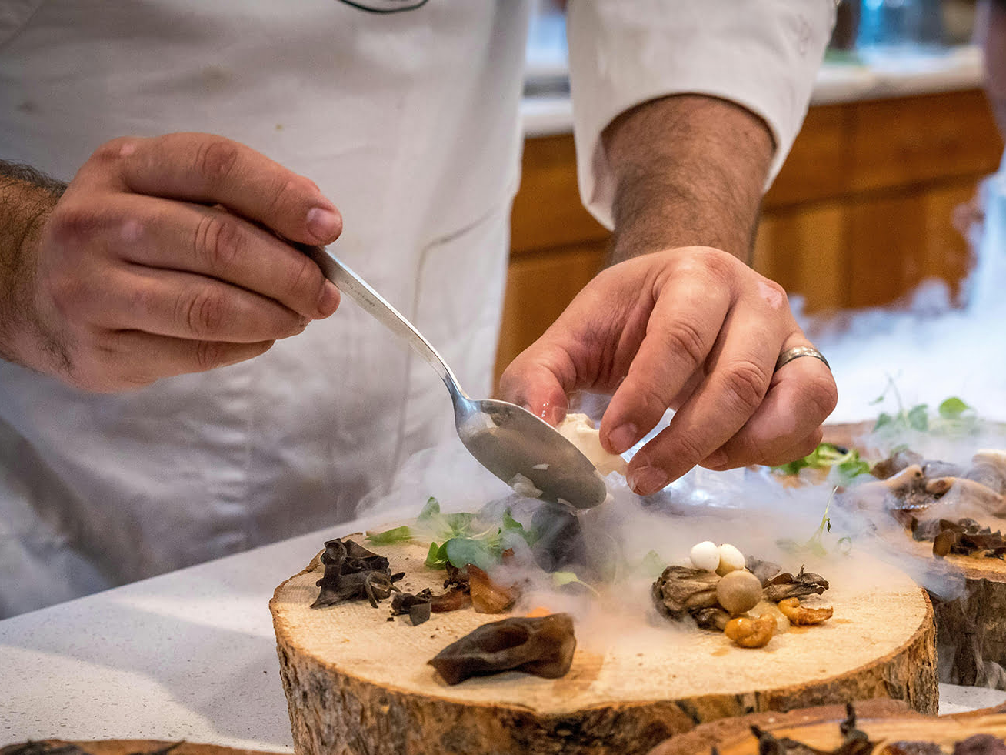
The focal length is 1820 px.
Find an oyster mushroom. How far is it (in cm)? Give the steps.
Location: (511, 649)
Edges: (430, 663), (573, 639)
Span in pixels = √((573 − 430)² + (663 − 639)²) = 145 px
Real span ≈ 6.1 cm
Distance from the camera = focal length × real span ÷ span in pixels = 1820 × 6.1 ÷ 145 = 76.6 cm
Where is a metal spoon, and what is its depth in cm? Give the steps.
Location: (484, 417)
Edges: (301, 245), (594, 506)
Span in pixels = √((594 − 301)² + (506 − 245)²) = 392 px
Real span ≈ 18.7 cm
Distance from the camera = focal length × real span ÷ span in pixels = 1820 × 18.7 ÷ 392 = 86.8 cm
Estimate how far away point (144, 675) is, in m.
0.883
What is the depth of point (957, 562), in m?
0.922
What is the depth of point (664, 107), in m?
1.138
